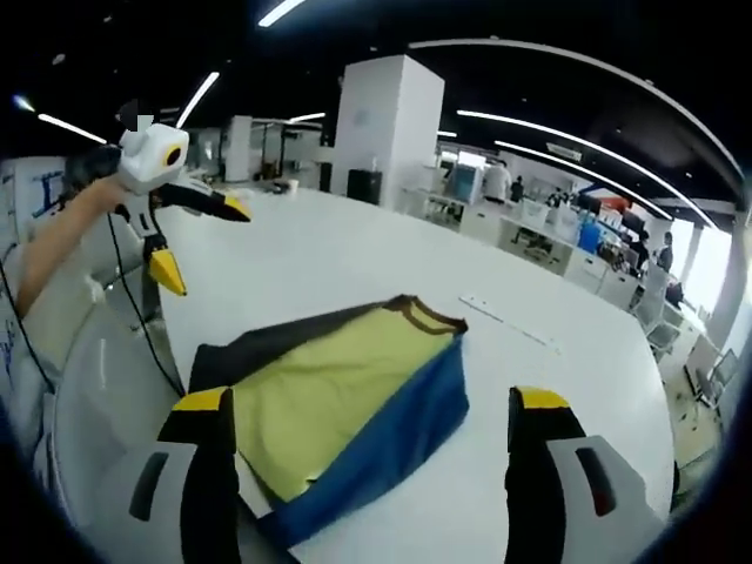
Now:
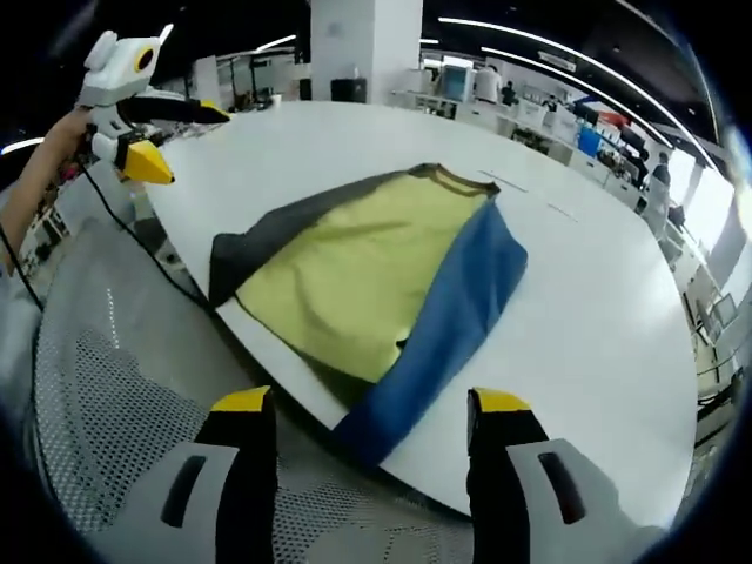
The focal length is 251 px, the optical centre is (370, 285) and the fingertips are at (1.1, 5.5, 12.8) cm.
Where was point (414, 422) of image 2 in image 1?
[312, 534]
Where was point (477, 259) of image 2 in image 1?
[417, 405]
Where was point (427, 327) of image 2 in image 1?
[340, 469]
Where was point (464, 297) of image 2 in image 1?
[390, 442]
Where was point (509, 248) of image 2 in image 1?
[453, 398]
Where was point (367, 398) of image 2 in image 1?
[279, 511]
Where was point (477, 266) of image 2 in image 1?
[415, 412]
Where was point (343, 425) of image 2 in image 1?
[266, 519]
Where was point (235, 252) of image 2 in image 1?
[214, 363]
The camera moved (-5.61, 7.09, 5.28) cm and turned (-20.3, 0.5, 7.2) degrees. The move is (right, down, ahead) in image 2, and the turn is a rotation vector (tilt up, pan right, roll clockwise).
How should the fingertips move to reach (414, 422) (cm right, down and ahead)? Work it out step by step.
In image 1: (312, 534)
Lens distortion: too large to triangulate
Estimated depth ≈ 14.4 cm
Right of the camera ≈ 2.8 cm
Down from the camera ≈ 8.9 cm
From the fingertips = (right, down, depth) − fingertips = (2.8, 8.9, 14.4) − (1.1, 5.5, 12.8) = (1.7, 3.4, 1.6) cm
Between the fingers? no
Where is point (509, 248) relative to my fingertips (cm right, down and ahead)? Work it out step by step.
In image 1: (453, 398)
Lens distortion: too large to triangulate
Estimated depth ≈ 27.8 cm
Right of the camera ≈ 17.4 cm
Down from the camera ≈ -4.7 cm
From the fingertips = (right, down, depth) − fingertips = (17.4, -4.7, 27.8) − (1.1, 5.5, 12.8) = (16.3, -10.2, 15.0) cm
Between the fingers? no
